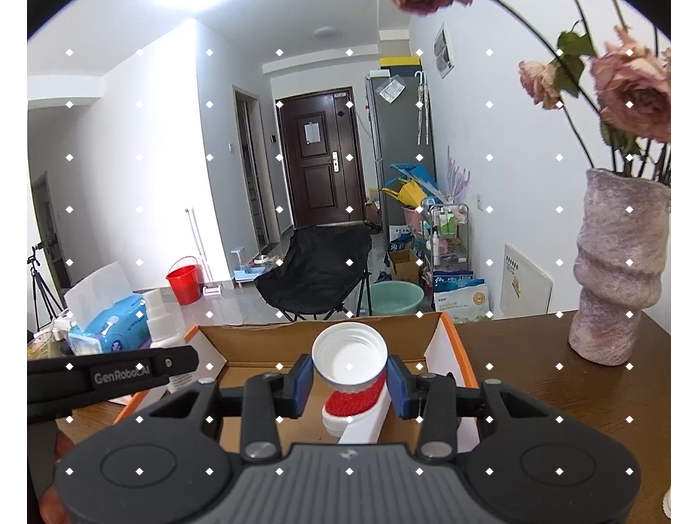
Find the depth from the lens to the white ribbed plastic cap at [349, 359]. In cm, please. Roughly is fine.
Around 15 cm.
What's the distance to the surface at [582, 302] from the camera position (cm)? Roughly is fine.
Around 31 cm.
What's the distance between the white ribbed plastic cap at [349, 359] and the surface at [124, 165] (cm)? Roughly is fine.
Around 330 cm.
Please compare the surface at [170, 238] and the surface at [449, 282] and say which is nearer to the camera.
The surface at [449, 282].
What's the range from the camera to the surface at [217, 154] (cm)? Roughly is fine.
Around 239 cm.
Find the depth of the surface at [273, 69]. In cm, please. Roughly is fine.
Around 335 cm.
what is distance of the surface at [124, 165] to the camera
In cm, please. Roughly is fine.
Around 217 cm.
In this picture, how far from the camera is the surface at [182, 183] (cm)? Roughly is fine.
Around 226 cm.
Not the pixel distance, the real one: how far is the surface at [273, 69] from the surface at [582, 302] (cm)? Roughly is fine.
Around 464 cm.
